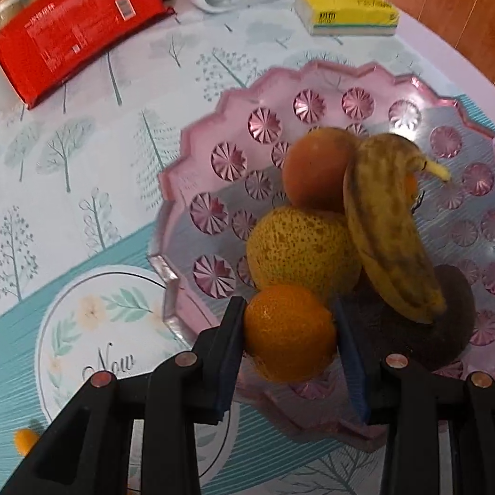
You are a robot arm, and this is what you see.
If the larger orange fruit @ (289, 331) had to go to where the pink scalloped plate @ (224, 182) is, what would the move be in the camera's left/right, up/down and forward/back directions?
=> left by 4.5 centimeters / up by 7.0 centimeters / forward by 10.3 centimeters
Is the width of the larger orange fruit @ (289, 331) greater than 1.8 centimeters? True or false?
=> true
